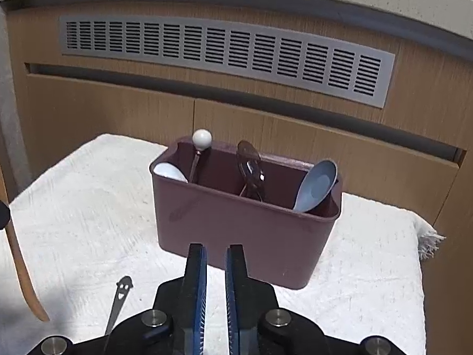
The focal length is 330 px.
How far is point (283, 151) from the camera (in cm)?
50.5
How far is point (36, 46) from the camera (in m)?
0.600
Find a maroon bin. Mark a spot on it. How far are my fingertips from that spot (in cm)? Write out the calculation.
Where the fingertips would meet: at (218, 259), depth ~ 12.9 cm
Maroon bin: at (283, 243), depth ~ 29.9 cm
Forward = object depth - fingertip depth = 29.9 - 12.9 = 17.0 cm
Right of the fingertips ~ 6.4 cm
Down from the fingertips ~ 3.4 cm
Distance = sqrt(forward**2 + right**2 + down**2) = sqrt(17.0**2 + 6.4**2 + 3.4**2) = 18.5 cm
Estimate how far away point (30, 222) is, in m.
0.380
